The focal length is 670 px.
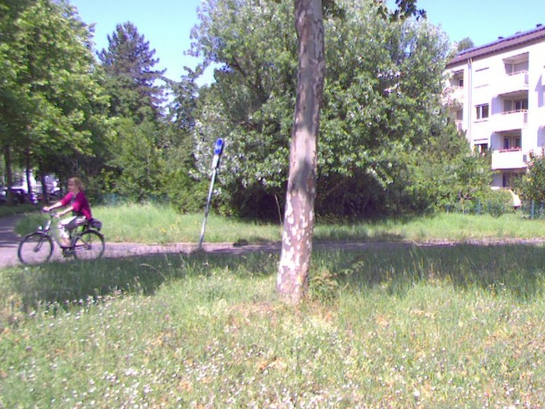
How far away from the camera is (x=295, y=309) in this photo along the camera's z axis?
7.38 m

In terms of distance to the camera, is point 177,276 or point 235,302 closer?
point 235,302

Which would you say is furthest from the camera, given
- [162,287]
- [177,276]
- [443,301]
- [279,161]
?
[279,161]

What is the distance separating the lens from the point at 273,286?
7.58 metres

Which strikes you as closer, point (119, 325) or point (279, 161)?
point (119, 325)

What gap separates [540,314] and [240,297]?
3.49m

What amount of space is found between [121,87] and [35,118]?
104ft

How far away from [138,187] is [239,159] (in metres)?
12.2

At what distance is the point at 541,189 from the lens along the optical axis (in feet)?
98.8

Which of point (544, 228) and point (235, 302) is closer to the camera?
point (235, 302)

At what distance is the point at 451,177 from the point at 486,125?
2374cm

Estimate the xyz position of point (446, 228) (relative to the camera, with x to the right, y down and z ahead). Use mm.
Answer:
(6324, 827, 23559)

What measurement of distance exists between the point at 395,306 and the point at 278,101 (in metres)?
16.7

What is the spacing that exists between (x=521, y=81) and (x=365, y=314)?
43.8 metres

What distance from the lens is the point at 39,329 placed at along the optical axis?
6.72 meters

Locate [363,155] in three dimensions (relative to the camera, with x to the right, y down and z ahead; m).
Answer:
(3.14, -1.60, 22.48)

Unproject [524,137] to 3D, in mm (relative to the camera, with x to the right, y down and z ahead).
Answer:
(18262, -4720, 46301)

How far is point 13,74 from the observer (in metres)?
39.9

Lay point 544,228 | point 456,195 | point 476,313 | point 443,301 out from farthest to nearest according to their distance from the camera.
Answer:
point 456,195 > point 544,228 > point 443,301 > point 476,313

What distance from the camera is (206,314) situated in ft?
23.4

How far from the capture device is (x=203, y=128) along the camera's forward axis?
25971 mm

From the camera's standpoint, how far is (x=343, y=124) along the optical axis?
23423 mm

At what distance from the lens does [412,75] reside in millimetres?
23463
